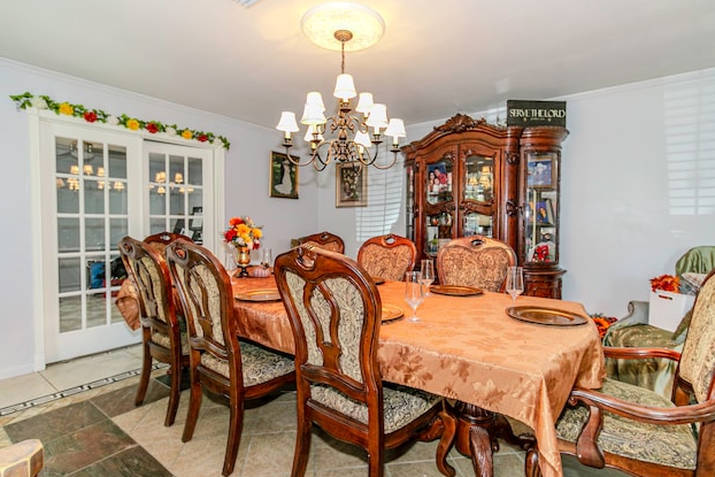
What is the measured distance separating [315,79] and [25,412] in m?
2.96

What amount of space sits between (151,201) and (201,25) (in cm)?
200

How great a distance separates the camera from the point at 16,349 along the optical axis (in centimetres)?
278

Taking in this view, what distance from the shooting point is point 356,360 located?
1255 mm

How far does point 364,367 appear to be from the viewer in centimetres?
123

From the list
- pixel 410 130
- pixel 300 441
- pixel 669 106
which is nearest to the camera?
pixel 300 441

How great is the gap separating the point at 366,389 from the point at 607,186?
3.03m

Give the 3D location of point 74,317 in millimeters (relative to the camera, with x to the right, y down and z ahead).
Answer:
(-2409, 675, 3120)

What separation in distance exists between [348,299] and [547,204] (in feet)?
8.92

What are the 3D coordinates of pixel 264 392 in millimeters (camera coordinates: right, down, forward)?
(-441, 734, 1738)

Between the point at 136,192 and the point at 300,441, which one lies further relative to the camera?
the point at 136,192

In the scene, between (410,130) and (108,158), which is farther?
(410,130)

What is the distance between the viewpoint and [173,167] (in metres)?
3.69

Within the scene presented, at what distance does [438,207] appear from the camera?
356 centimetres

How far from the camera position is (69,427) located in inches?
82.2

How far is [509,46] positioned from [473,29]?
1.23 feet

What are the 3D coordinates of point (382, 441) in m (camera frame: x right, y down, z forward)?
(0.09, 0.70, 1.26)

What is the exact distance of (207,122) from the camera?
3.86 m

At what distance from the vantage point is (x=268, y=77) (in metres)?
2.88

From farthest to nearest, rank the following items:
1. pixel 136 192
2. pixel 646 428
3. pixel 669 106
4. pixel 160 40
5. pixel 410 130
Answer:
pixel 410 130, pixel 136 192, pixel 669 106, pixel 160 40, pixel 646 428

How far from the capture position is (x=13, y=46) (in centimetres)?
244

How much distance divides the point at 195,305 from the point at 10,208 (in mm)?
2080
